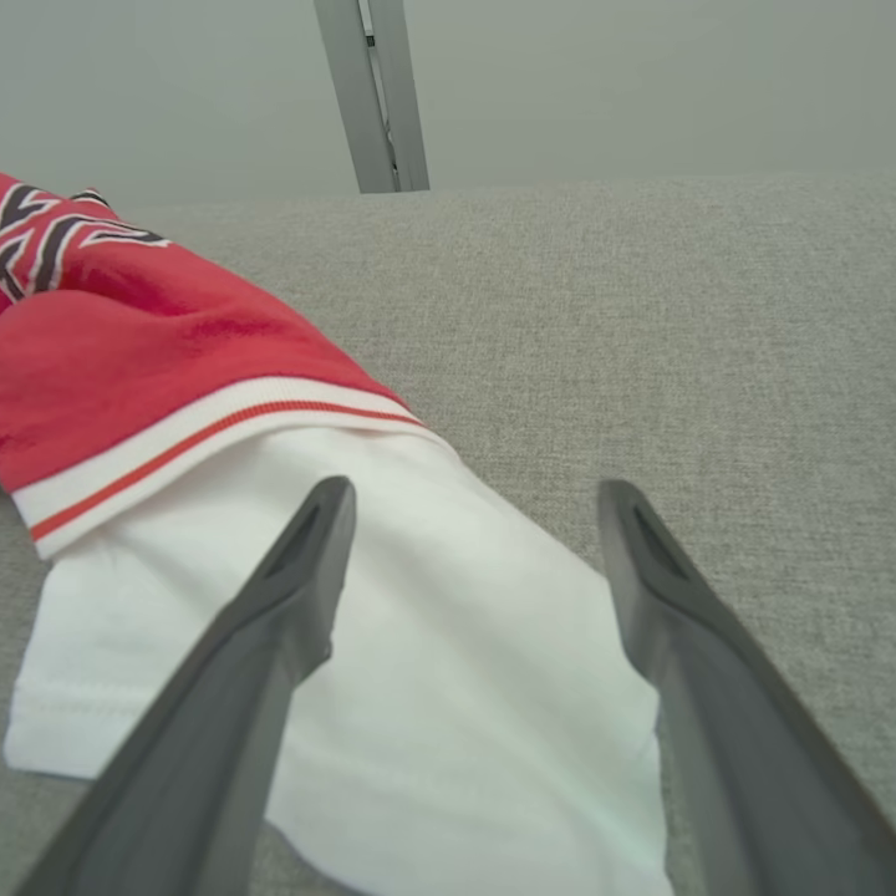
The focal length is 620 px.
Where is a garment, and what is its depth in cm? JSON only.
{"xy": [14, 344], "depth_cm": 15.0}
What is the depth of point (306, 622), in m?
0.08
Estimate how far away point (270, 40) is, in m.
0.56
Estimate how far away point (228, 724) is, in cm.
6.6
